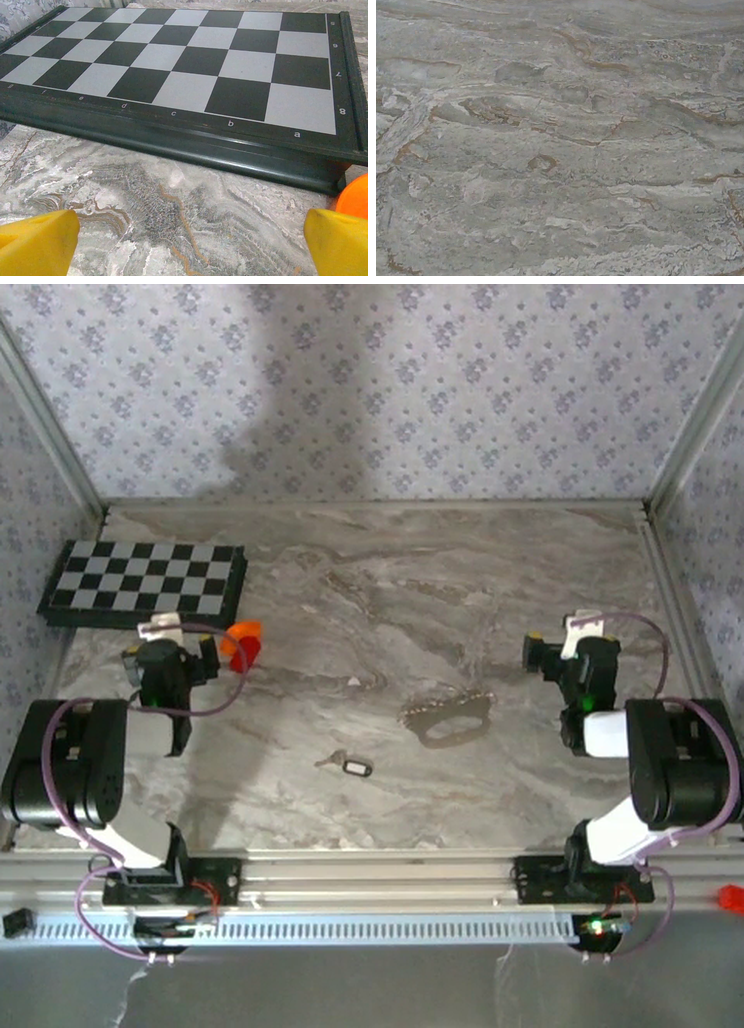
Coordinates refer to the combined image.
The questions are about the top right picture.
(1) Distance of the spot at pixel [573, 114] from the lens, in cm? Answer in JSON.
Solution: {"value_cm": 22.5}
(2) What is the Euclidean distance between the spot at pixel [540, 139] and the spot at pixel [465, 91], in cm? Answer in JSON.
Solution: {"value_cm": 6.2}
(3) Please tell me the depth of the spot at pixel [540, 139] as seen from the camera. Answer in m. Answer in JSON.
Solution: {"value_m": 0.213}
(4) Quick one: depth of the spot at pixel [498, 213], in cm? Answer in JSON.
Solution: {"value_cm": 18.2}
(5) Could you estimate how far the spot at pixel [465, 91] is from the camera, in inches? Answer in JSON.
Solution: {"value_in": 9.5}
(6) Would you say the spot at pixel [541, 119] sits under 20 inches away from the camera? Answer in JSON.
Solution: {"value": true}
